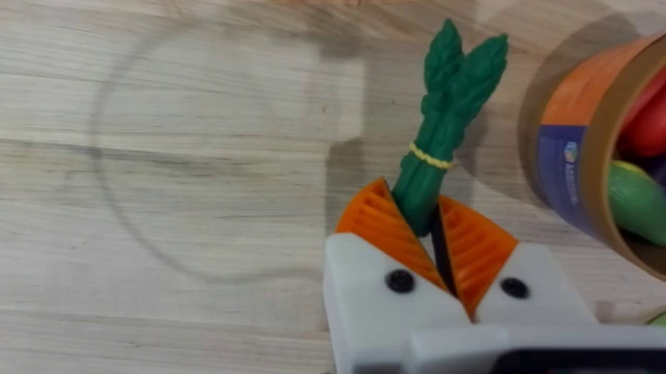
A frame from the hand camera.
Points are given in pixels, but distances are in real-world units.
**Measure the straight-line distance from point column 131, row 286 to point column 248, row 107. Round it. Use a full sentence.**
The real-world distance between point column 131, row 286 and point column 248, row 107 is approximately 17 cm.

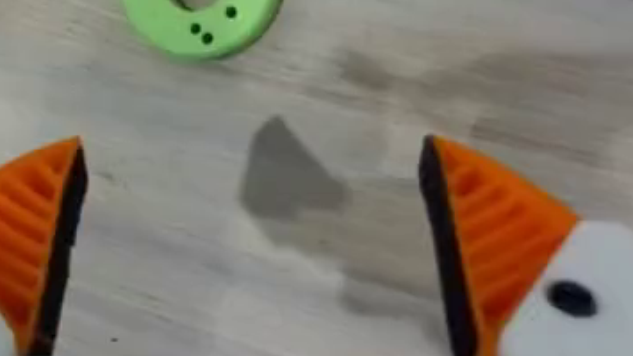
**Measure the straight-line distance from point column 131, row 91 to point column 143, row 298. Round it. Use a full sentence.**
The real-world distance between point column 131, row 91 and point column 143, row 298 is approximately 12 cm.

